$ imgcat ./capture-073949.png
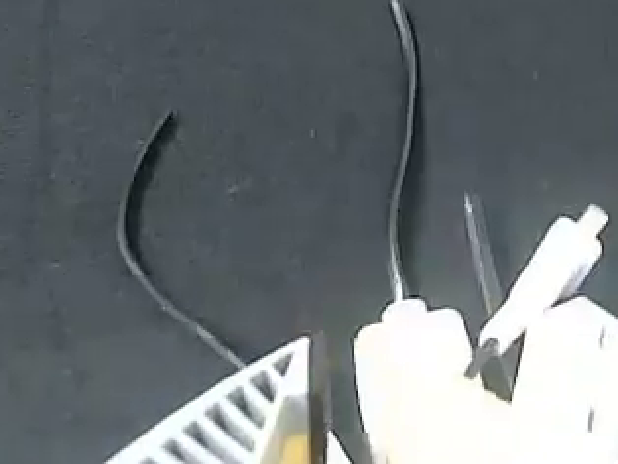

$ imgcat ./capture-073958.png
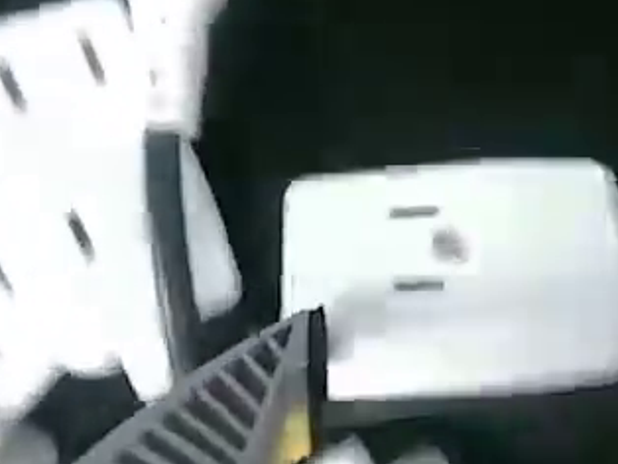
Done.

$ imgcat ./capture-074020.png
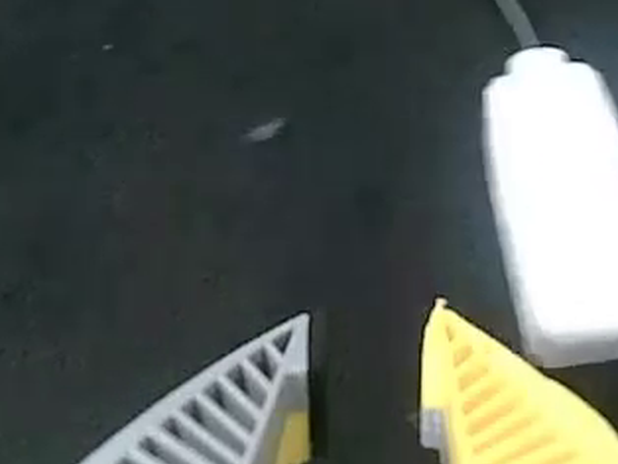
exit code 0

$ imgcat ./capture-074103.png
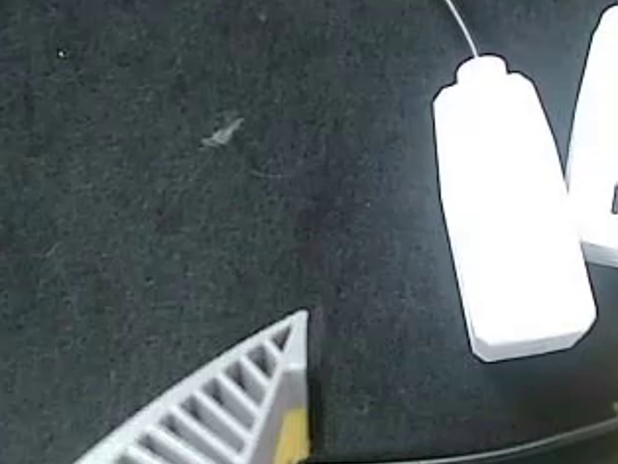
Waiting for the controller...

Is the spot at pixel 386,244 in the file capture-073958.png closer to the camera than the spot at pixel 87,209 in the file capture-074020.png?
yes
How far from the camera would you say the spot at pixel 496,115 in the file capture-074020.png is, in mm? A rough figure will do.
approx. 147 mm
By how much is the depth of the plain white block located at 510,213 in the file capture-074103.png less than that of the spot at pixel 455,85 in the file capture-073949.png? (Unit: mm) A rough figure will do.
134 mm
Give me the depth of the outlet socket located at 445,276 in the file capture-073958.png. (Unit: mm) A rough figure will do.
approx. 124 mm
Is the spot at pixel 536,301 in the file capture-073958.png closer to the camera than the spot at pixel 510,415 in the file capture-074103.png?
yes
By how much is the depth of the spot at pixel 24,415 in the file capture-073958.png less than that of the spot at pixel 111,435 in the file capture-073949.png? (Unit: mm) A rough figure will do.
73 mm
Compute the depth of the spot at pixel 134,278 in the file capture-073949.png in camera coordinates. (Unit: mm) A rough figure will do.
approx. 264 mm
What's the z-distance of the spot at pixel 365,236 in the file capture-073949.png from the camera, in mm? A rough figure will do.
approx. 257 mm
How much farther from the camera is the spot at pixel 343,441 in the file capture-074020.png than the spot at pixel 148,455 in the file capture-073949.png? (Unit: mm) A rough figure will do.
61 mm
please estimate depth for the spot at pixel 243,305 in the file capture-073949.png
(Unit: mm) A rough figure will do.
approx. 252 mm
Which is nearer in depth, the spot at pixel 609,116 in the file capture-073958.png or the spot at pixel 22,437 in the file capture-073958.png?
the spot at pixel 609,116 in the file capture-073958.png
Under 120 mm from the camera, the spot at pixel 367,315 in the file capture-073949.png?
no
